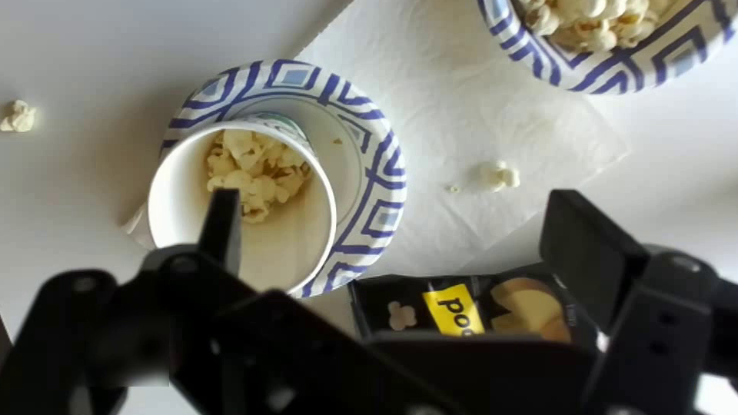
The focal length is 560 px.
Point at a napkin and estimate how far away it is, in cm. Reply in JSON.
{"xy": [473, 114], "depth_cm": 35.5}
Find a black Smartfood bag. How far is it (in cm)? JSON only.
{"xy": [514, 302], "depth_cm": 35.3}
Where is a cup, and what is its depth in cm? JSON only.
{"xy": [285, 247], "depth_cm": 33.0}
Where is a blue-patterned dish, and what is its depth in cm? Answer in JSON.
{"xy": [285, 87], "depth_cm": 33.1}
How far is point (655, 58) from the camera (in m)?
0.32
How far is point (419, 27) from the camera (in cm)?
34.3
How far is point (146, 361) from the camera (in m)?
0.11
